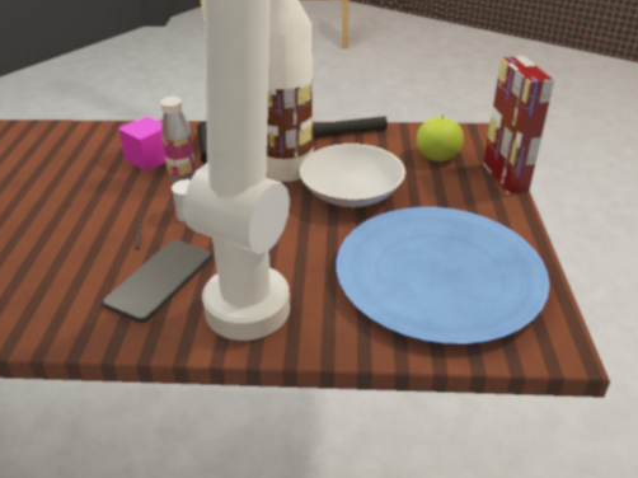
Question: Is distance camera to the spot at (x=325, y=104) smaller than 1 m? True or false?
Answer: False.

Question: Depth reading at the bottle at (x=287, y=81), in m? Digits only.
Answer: 0.883

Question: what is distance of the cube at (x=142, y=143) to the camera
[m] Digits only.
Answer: 0.984

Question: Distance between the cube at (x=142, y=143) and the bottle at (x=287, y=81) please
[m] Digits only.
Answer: 0.264

